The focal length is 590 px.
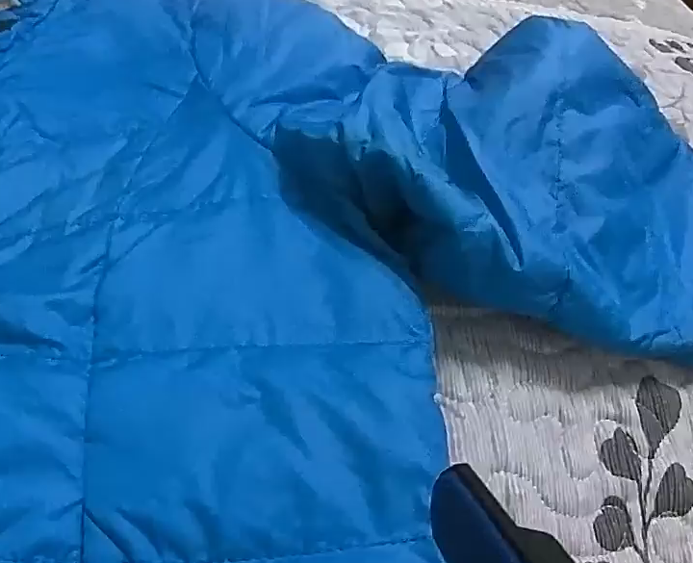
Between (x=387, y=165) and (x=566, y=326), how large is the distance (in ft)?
0.289

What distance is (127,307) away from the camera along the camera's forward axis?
184 millimetres

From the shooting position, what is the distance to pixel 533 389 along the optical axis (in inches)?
8.05

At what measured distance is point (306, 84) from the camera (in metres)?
0.274

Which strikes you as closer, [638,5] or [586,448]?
[586,448]

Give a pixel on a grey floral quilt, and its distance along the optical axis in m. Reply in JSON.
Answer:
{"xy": [676, 513], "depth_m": 0.183}

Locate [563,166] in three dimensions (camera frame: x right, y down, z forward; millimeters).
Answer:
(89, -45, 224)

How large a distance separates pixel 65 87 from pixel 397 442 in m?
0.239

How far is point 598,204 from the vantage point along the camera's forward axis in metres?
0.224

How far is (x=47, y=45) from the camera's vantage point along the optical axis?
0.937 ft

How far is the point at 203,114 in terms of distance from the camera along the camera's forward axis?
261mm

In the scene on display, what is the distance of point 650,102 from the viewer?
26.6 cm

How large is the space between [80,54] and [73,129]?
2.56 inches

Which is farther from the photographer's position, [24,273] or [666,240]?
[666,240]

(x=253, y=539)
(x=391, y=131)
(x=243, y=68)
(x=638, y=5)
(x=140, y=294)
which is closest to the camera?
(x=253, y=539)

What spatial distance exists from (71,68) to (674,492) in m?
0.344

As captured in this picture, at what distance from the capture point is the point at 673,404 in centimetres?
21.0

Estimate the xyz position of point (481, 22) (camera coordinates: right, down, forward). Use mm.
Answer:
(103, -177, 378)
